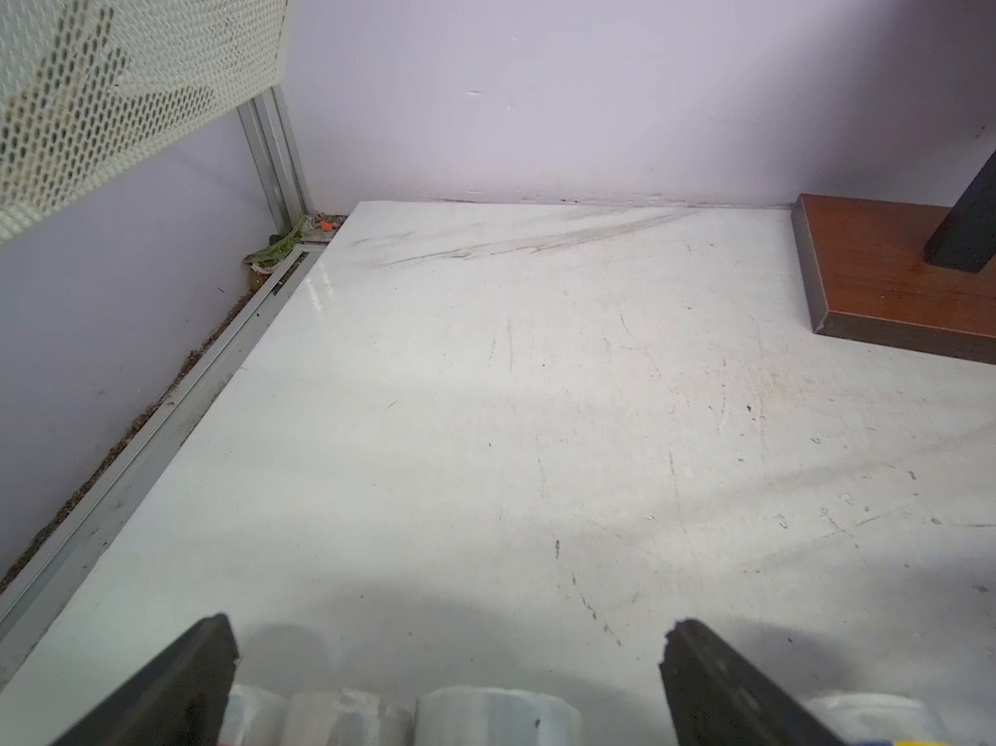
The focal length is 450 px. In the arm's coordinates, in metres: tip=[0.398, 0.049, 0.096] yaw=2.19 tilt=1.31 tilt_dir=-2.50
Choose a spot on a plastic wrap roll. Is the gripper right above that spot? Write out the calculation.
Plastic wrap roll: pixel (497, 741)
Where the gripper would land: (465, 703)
Offset right in the picture ≈ 0.008 m
Offset up in the picture ≈ -0.007 m
Picture right, in the arm's axes = (cos(yaw), sin(yaw)) = (cos(2.19), sin(2.19)) = (-0.580, 0.814)
Picture up, in the arm's axes = (-sin(yaw), cos(yaw)) = (-0.814, -0.580)
Move = offset right × picture right + offset up × picture up = 0.008 × (-0.580, 0.814) + (-0.007) × (-0.814, -0.580) = (0.001, 0.011) m
Target = tip + move = (0.398, 0.049) + (0.001, 0.011) = (0.399, 0.060) m
Distance to move = √(0.001² + 0.011²) = 0.011 m
Lined up (within 0.02 m)? 0.011 < 0.02, so yes
